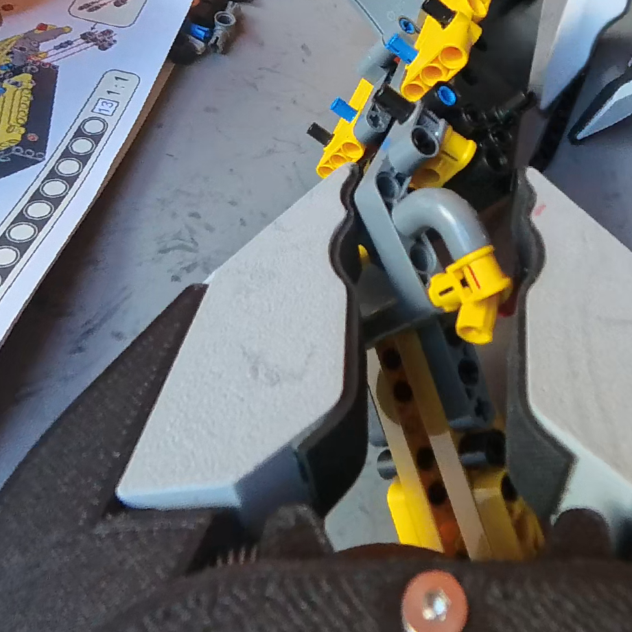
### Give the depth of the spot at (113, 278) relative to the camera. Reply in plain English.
Roughly 17.3 cm.

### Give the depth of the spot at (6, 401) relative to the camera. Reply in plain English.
Roughly 16.0 cm.

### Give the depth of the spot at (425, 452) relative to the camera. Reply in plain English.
Roughly 12.7 cm.

